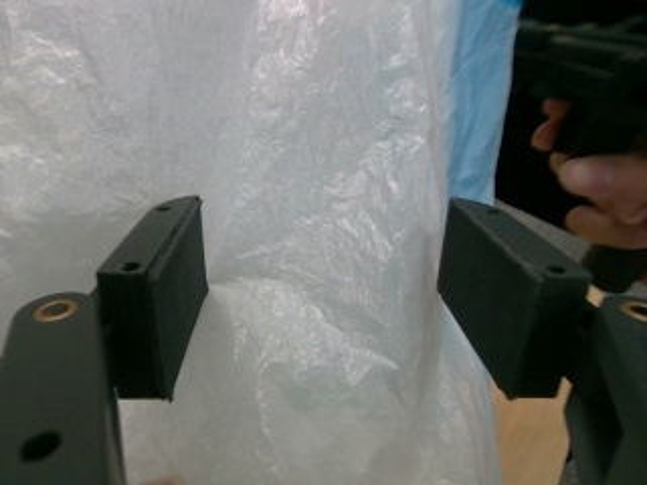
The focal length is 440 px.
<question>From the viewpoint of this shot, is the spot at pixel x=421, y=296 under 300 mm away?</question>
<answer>yes</answer>
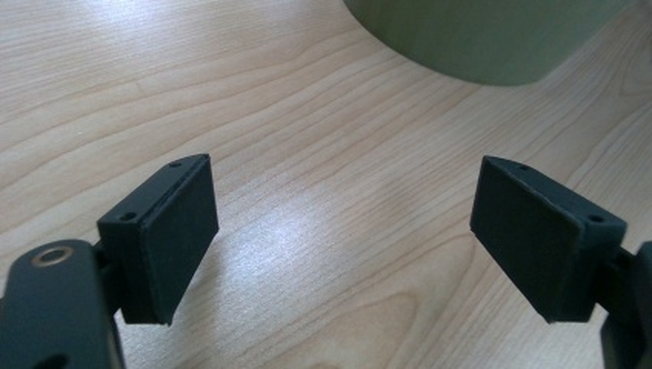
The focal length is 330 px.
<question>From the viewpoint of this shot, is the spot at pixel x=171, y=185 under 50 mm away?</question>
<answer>no</answer>
